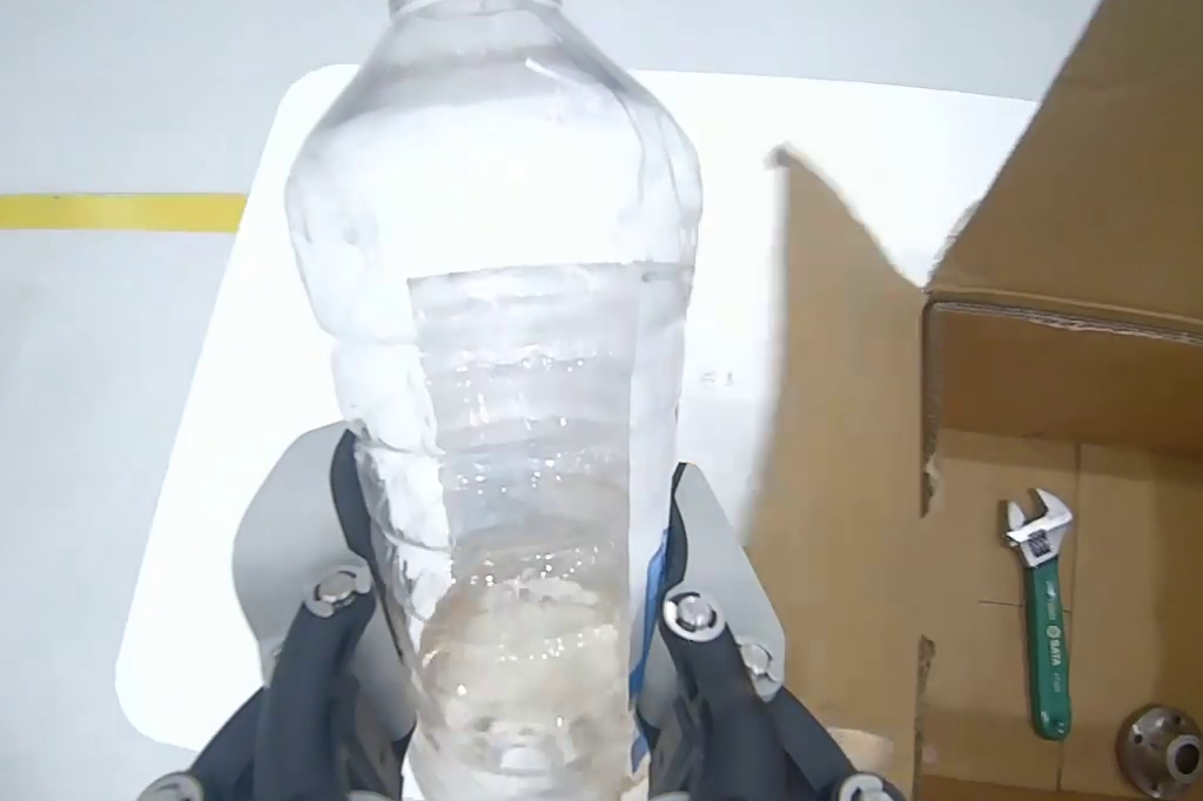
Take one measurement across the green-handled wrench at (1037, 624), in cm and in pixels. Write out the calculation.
Actual size ≈ 15.5 cm
Endpoints: (1037, 489), (1037, 733)
Size in pixels = 733 - 489 = 244 px
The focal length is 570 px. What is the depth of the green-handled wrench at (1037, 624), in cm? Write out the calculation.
Depth = focal length × actual size / size in pixels = 570 × 15.5 / 244 = 36.2 cm
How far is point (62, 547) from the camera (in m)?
1.07
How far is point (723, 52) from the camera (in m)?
1.19
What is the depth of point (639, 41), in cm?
121.8
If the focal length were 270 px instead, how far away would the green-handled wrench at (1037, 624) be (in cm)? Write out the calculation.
Depth = focal length × actual size / size in pixels = 270 × 15.5 / 244 = 17.2 cm
